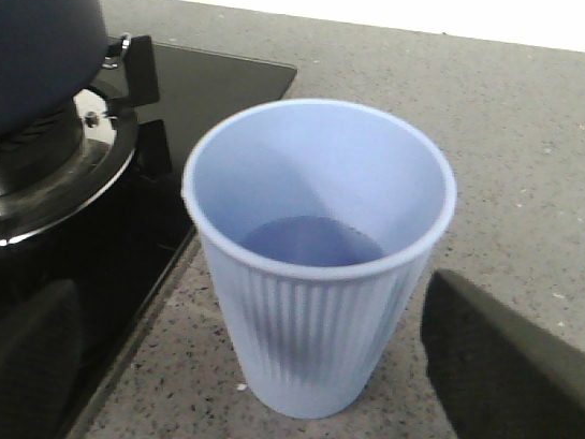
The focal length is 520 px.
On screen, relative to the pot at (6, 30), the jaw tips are lower.
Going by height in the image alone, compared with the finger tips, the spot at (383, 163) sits higher.
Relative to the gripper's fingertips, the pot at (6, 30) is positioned 11 centimeters to the left, 5 centimeters up and 14 centimeters forward.
